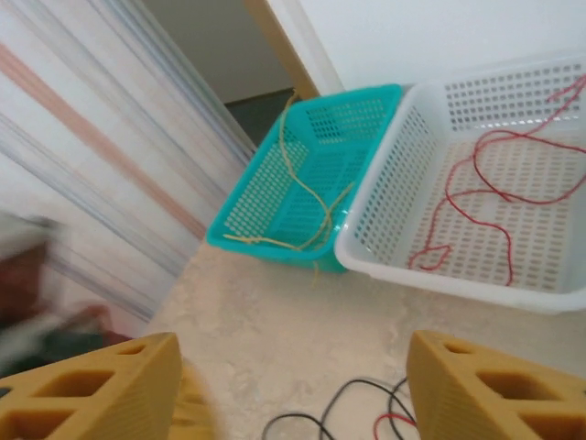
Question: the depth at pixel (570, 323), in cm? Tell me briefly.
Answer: Pixel (570, 323) appears at a camera distance of 36.3 cm.

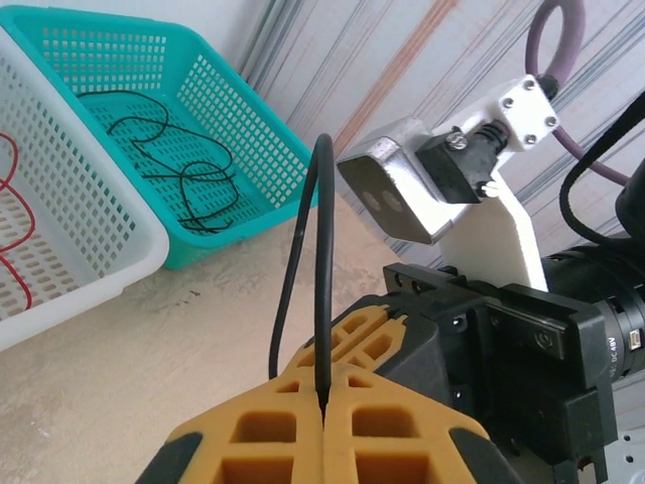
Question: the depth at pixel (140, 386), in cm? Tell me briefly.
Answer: Pixel (140, 386) appears at a camera distance of 35.4 cm.

